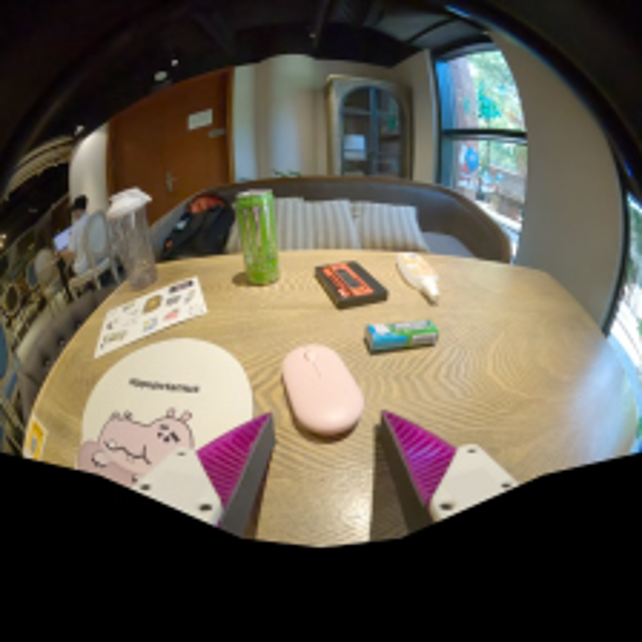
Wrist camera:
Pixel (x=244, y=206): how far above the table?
Its height is 132 millimeters.

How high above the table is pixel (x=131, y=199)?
It's 190 millimeters up.

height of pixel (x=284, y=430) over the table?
It's 0 millimeters up.

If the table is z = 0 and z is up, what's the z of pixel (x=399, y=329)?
It's 23 millimeters up.

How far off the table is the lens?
The camera is at 190 millimeters.

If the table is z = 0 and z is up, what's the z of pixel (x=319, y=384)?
Its height is 19 millimeters.

